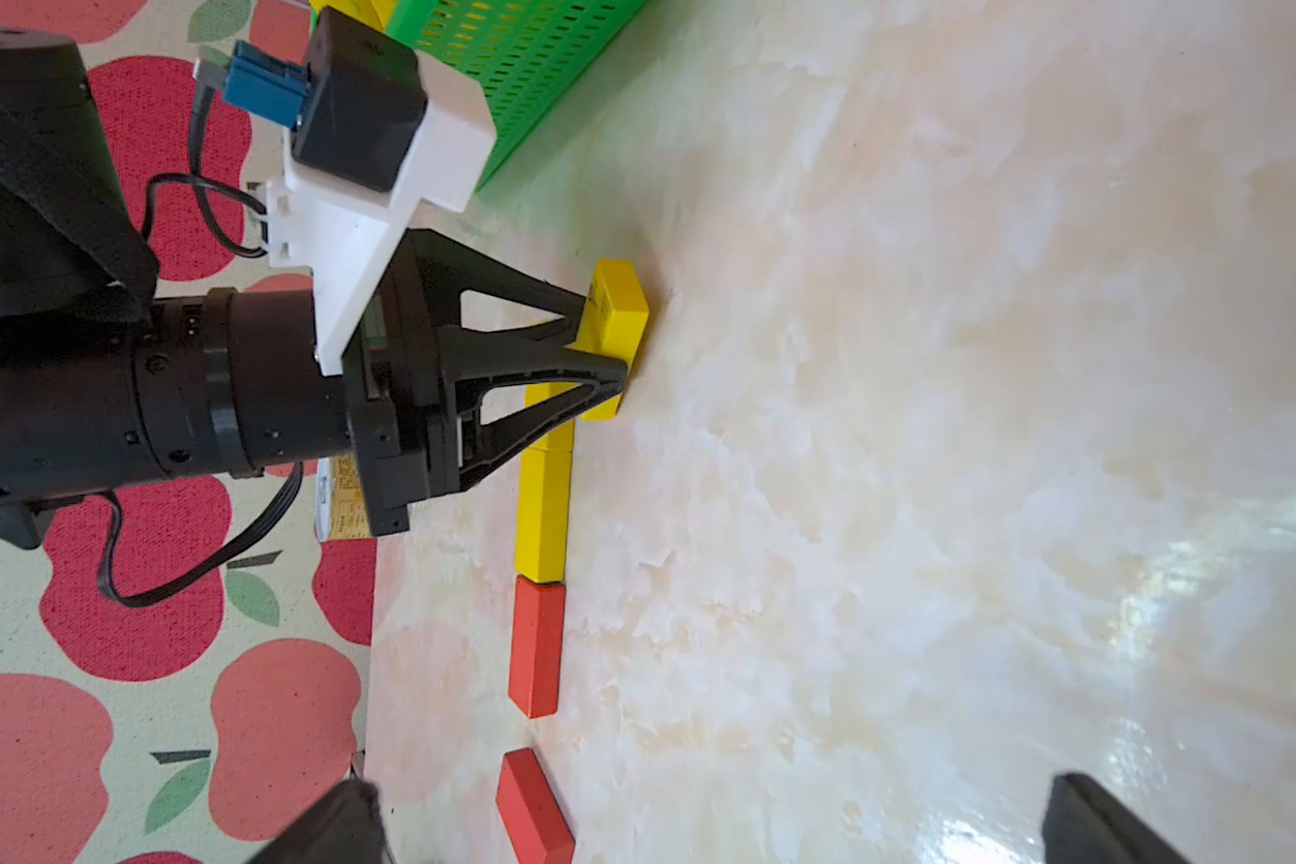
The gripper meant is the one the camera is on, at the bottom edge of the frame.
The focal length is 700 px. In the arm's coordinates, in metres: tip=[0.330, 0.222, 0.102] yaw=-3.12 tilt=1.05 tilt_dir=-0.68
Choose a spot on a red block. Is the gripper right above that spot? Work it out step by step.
Red block: pixel (544, 843)
Spot straight below the gripper: (1048, 718)
Offset right in the picture ≈ -0.236 m
Offset up in the picture ≈ -0.099 m
Picture right, in the arm's axes = (cos(yaw), sin(yaw)) = (cos(-3.12), sin(-3.12)) = (-1.000, -0.022)
Picture up, in the arm's axes = (-sin(yaw), cos(yaw)) = (0.022, -1.000)
Move = offset right × picture right + offset up × picture up = -0.236 × (-1.000, -0.022) + (-0.099) × (0.022, -1.000) = (0.234, 0.104) m
New position = tip + move = (0.330, 0.222) + (0.234, 0.104) = (0.564, 0.326) m
Distance to move = √(0.234² + 0.104²) = 0.256 m
Lined up (within 0.02 m)? 0.256 ≥ 0.02, so no
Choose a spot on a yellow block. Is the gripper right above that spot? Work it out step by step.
Yellow block: pixel (544, 567)
Spot straight below the gripper: (1048, 718)
Offset right in the picture ≈ -0.242 m
Offset up in the picture ≈ 0.018 m
Picture right, in the arm's axes = (cos(yaw), sin(yaw)) = (cos(-3.12), sin(-3.12)) = (-1.000, -0.022)
Picture up, in the arm's axes = (-sin(yaw), cos(yaw)) = (0.022, -1.000)
Move = offset right × picture right + offset up × picture up = -0.242 × (-1.000, -0.022) + 0.018 × (0.022, -1.000) = (0.242, -0.013) m
New position = tip + move = (0.330, 0.222) + (0.242, -0.013) = (0.572, 0.209) m
Distance to move = √(0.242² + (-0.013)²) = 0.242 m
Lined up (within 0.02 m)? 0.242 ≥ 0.02, so no
